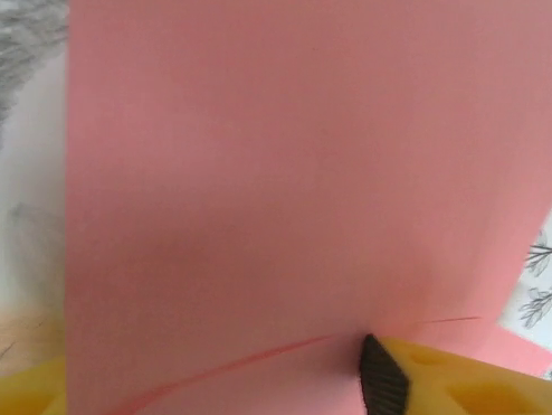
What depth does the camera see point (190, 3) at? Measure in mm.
The distance from the camera to point (190, 3) comes out to 73 mm.
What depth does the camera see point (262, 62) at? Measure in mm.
The distance from the camera to point (262, 62) comes out to 80 mm.
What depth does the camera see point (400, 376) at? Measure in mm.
The distance from the camera to point (400, 376) comes out to 75 mm.
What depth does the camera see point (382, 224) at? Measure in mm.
The distance from the camera to point (382, 224) comes out to 103 mm.
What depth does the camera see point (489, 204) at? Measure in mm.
The distance from the camera to point (489, 204) comes out to 116 mm.
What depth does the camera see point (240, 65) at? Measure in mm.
The distance from the camera to point (240, 65) comes out to 79 mm.
